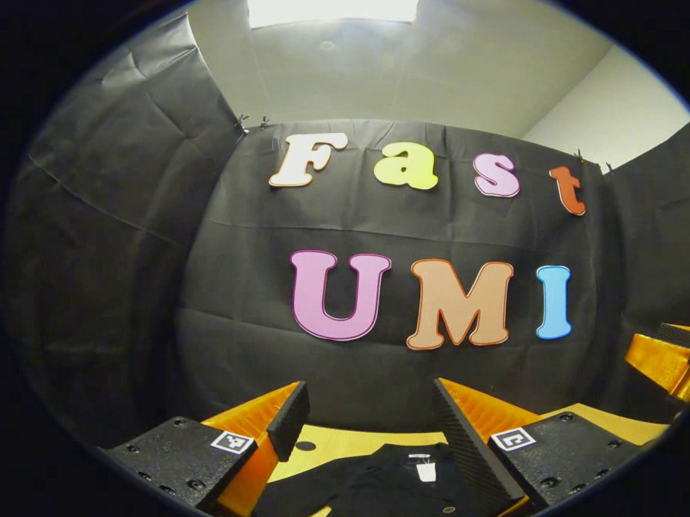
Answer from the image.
Operator: Which is the closer of the two, the point at (415,348) or the point at (488,417)?
Robot: the point at (488,417)
Operator: Let me know the depth of the point at (551,308).
Robot: 57.1 centimetres
Operator: Which is farther away in this picture, the point at (415,206) or the point at (356,109)?
Robot: the point at (356,109)
